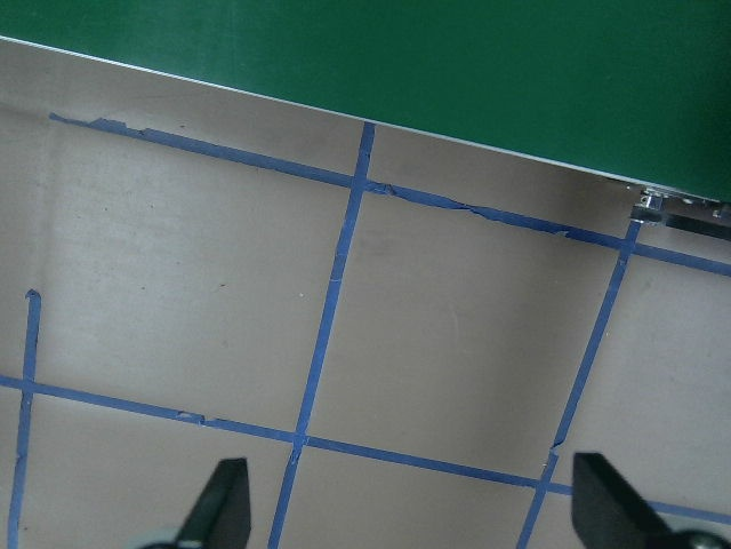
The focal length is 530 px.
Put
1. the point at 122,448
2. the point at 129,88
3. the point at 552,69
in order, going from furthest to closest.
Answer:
the point at 122,448
the point at 129,88
the point at 552,69

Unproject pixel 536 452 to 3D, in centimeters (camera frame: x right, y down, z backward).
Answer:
(15.9, 16.8, -50.3)

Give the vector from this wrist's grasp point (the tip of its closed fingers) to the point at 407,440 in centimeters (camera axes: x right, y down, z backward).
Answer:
(2.5, 9.8, -33.7)

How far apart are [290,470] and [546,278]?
0.29m

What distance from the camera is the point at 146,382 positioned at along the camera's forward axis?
0.48 meters

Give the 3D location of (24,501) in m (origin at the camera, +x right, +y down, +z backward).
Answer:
(-0.328, 0.216, -0.503)

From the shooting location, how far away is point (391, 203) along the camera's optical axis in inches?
17.48

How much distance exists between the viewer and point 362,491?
508 millimetres

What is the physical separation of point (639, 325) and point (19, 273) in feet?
1.78

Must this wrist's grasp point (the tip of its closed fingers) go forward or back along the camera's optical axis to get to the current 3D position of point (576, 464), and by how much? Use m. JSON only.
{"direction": "back", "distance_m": 0.019}

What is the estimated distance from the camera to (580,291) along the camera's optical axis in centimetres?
46.7

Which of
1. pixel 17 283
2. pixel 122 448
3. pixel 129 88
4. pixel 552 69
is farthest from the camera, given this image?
pixel 122 448

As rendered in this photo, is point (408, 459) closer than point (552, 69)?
No

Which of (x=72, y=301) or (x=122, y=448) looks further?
(x=122, y=448)

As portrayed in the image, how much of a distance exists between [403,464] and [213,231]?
0.28 metres

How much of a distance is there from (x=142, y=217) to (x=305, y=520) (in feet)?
1.05

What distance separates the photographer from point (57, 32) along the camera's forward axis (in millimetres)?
340

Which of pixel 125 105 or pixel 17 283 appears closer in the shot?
pixel 125 105

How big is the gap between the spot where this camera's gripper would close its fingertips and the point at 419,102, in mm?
261

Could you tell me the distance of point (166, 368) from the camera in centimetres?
47.4

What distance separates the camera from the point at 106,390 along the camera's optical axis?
18.81 inches

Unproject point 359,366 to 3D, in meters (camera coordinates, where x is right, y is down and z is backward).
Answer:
(-0.008, 0.083, -0.478)

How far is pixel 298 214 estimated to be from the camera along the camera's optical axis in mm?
444

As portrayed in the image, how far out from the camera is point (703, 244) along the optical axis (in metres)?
0.46

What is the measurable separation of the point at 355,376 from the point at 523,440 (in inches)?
6.75

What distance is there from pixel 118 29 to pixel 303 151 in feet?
0.50

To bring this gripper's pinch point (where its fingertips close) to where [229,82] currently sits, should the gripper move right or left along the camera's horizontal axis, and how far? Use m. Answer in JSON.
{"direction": "left", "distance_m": 0.103}
